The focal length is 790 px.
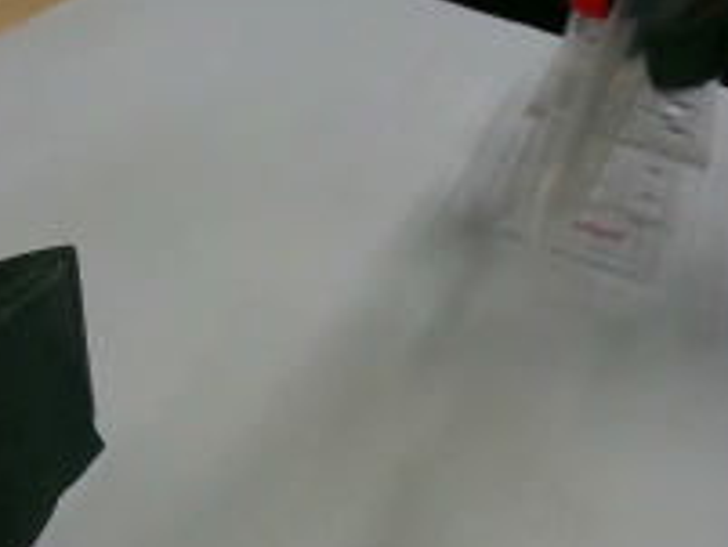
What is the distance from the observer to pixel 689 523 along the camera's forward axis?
27.9 centimetres

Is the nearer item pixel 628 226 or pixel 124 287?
pixel 124 287

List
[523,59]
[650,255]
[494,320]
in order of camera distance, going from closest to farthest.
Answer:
[494,320], [650,255], [523,59]

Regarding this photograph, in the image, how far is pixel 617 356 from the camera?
33.4 centimetres

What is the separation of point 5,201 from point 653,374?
0.30 metres

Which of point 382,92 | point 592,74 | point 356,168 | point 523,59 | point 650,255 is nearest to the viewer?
point 592,74

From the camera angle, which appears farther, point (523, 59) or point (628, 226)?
point (523, 59)

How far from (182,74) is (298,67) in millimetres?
69

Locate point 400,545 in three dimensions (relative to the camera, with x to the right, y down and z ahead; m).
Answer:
(0.012, 0.091, 0.265)

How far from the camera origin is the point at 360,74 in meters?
0.48

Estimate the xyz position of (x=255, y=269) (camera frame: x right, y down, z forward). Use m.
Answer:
(-0.048, -0.002, 0.352)

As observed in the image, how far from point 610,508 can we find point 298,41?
1.142 feet

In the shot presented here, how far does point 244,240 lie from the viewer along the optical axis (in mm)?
364

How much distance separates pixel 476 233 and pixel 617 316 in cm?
7.8

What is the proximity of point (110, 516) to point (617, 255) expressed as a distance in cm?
24.6

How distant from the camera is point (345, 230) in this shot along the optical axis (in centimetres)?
37.7

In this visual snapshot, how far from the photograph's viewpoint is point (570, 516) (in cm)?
27.7

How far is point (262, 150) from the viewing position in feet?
1.36

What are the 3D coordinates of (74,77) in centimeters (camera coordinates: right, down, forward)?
(-16.3, -11.1, 44.6)

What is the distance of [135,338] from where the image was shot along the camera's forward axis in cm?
31.8

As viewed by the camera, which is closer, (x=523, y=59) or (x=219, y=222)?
(x=219, y=222)

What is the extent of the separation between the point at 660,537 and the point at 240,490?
0.15 meters

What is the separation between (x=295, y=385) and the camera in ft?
1.01
